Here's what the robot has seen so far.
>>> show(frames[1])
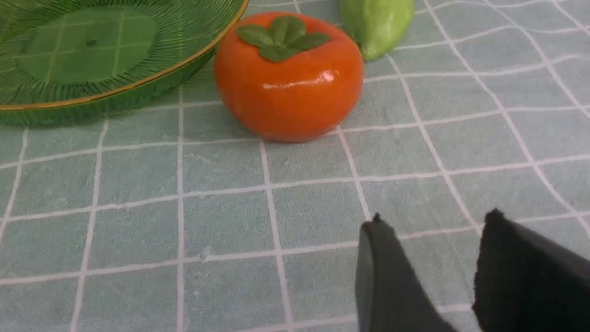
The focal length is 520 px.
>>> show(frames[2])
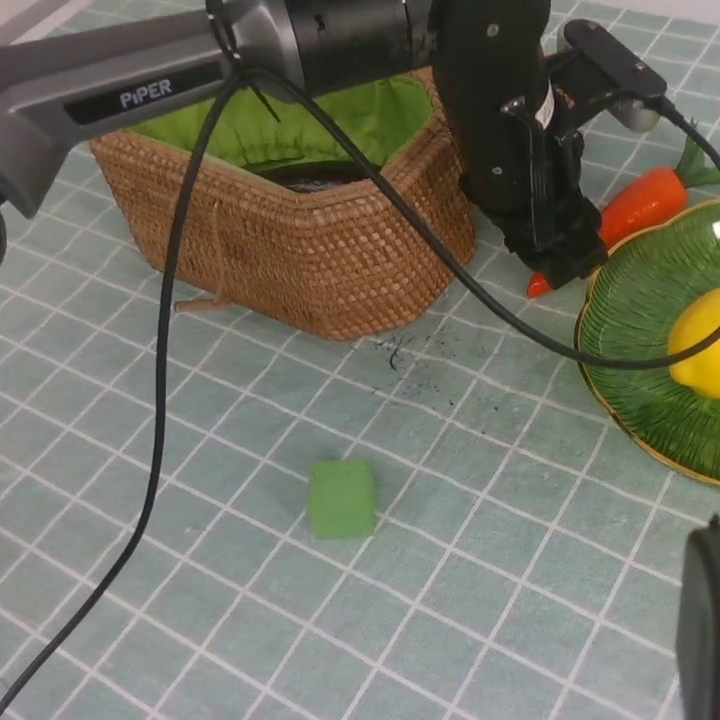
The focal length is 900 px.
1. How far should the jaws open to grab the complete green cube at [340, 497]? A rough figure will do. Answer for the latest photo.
Roughly 4cm.
